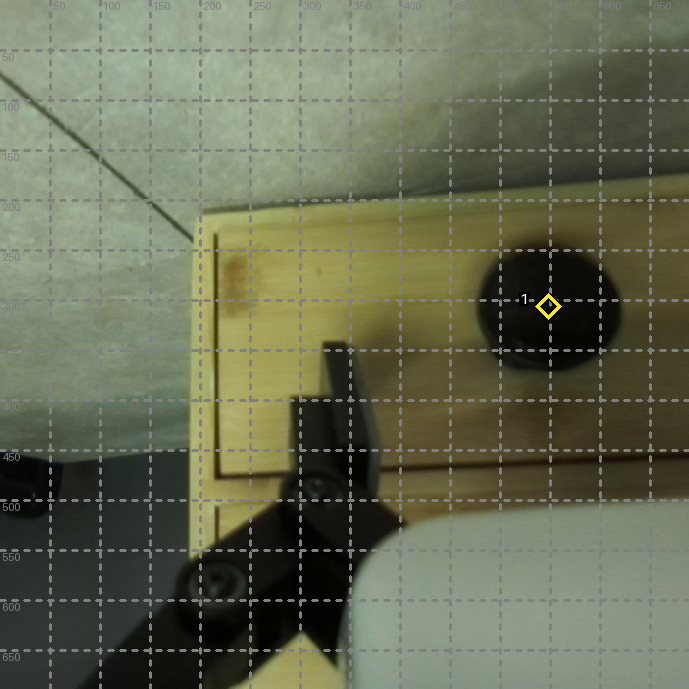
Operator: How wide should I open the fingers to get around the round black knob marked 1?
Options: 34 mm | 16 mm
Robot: 34 mm
